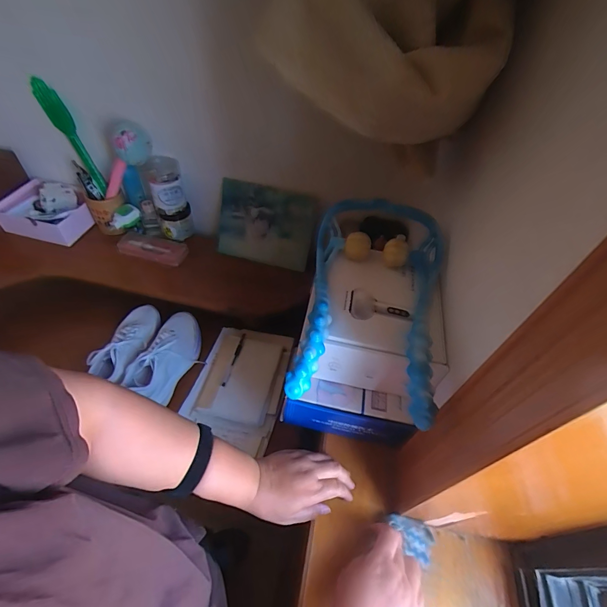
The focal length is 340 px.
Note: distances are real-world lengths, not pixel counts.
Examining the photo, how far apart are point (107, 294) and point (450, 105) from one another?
847 millimetres

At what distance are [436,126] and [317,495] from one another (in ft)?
1.576

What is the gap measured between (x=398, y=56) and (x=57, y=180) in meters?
1.028

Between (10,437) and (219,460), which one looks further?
(219,460)

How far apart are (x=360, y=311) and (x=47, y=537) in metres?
0.372

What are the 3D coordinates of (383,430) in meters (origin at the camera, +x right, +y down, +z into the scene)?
(0.115, 0.184, 0.489)

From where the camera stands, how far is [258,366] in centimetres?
82.4

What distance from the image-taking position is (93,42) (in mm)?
539

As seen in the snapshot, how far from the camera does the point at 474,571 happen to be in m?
0.448

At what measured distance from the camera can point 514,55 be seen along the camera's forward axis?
44.7 cm

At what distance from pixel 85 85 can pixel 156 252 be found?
38.2 cm

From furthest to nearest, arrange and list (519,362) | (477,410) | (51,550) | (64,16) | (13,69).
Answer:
(13,69), (64,16), (477,410), (519,362), (51,550)

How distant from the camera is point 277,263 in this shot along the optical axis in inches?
37.25

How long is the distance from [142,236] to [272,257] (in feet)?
1.194

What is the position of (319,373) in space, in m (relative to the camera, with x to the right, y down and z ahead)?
(0.023, 0.102, 0.492)

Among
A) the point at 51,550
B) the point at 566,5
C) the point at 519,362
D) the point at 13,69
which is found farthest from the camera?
the point at 13,69

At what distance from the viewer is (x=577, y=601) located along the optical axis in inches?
16.54

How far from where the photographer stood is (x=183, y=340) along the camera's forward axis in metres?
0.810

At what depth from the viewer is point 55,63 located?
668mm

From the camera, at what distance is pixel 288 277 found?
89.5 centimetres

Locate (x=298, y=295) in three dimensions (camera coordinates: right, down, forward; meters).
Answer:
(-0.014, -0.021, 0.850)

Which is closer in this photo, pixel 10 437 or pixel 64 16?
pixel 10 437

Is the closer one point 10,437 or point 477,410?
point 10,437
